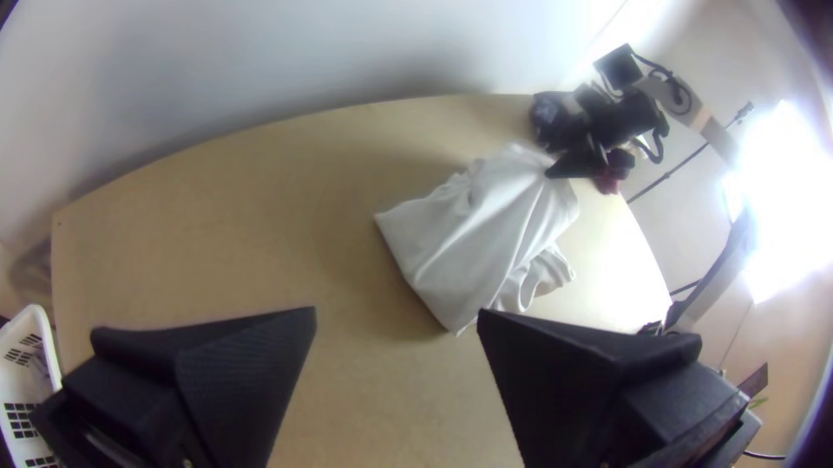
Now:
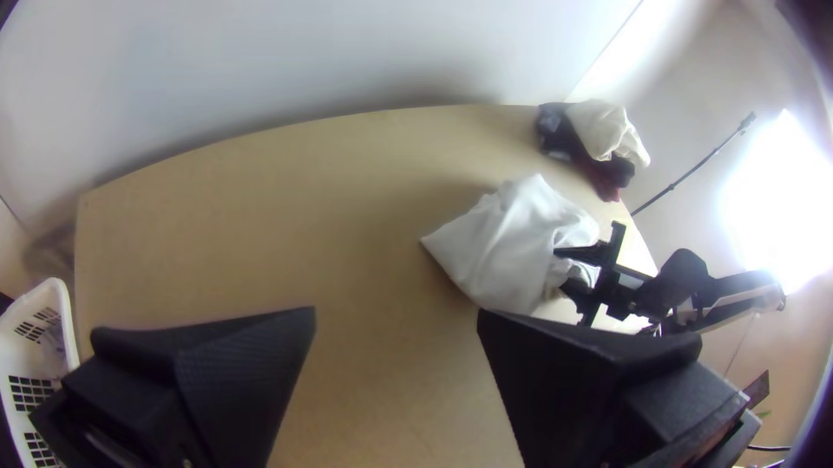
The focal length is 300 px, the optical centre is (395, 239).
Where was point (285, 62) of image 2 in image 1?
[262, 57]
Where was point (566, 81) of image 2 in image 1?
[558, 68]
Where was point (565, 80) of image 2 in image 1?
[557, 67]
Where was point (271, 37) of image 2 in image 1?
[246, 31]
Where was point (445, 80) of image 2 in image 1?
[434, 69]
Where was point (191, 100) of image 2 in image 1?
[164, 103]
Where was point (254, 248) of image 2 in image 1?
[234, 263]
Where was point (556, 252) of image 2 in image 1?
moved
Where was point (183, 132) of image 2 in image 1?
[158, 137]
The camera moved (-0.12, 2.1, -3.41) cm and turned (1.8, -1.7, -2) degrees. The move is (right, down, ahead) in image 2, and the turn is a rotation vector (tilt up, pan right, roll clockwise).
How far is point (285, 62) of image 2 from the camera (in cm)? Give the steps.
Same point in image 1: (262, 57)
Lens distortion: too large to triangulate
Depth by eye ≈ 46.1 cm
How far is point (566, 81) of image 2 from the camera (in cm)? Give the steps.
Same point in image 1: (558, 68)
Lens distortion: too large to triangulate
Depth by eye ≈ 86.3 cm
